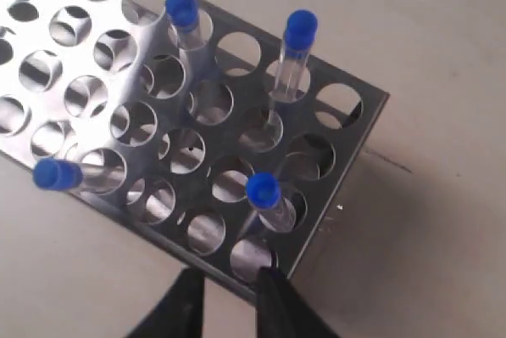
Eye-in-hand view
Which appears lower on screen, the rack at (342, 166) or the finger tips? The finger tips.
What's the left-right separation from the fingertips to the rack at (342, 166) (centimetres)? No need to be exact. 5 cm right.
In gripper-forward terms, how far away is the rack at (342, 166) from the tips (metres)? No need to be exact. 0.07 m.
